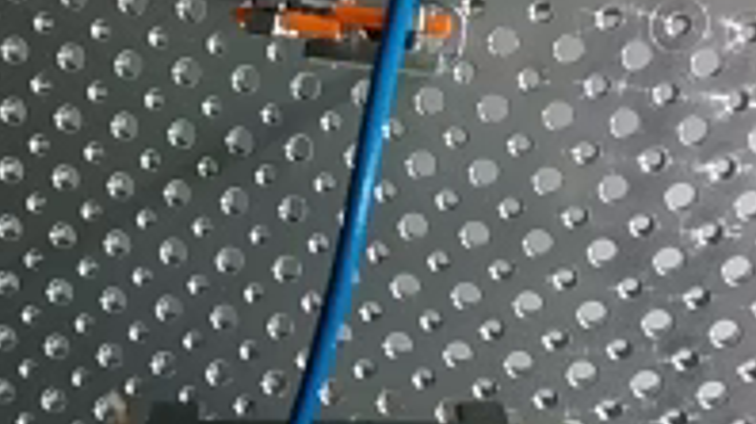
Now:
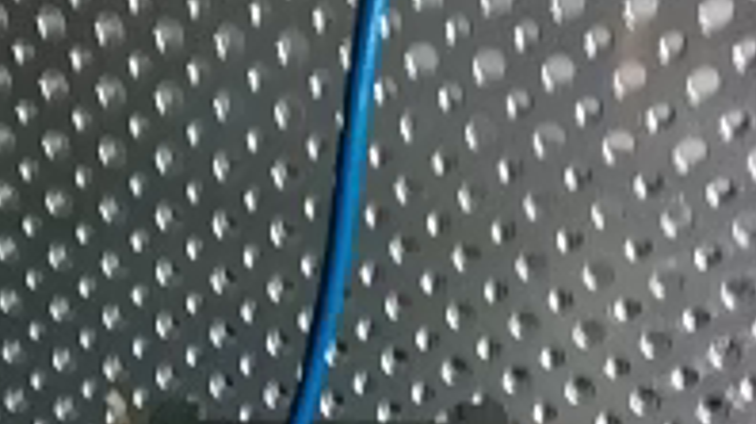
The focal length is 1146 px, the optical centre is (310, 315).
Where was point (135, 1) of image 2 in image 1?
[78, 382]
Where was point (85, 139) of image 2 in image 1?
out of view
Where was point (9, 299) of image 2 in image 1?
out of view
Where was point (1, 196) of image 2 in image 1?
out of view
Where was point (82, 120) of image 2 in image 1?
out of view
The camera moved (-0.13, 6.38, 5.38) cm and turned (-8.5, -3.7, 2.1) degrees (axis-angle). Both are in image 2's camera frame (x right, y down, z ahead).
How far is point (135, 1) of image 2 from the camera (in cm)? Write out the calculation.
Match in image 1: (78, 382)
Lens distortion: small
Without the rotation = (78, 382) rotated by (8.5, 3.7, -2.1) degrees = (153, 219)
Shift in y = 219 - 1 = 218 px
Pixels from centre = 219 - 315 = -96 px
Depth = (focal length · move down - pixels from centre · move ahead) / shift = (1146 · 6.38 - (-96) · 5.38) / 218 = (7311.48 - (-516.48)) / 218 = 7827.96 / 218 = 35.9 cm
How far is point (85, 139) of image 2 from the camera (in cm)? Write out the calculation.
Match in image 1: out of view, so can't triangulate
Depth by eye ≈ 38.0 cm
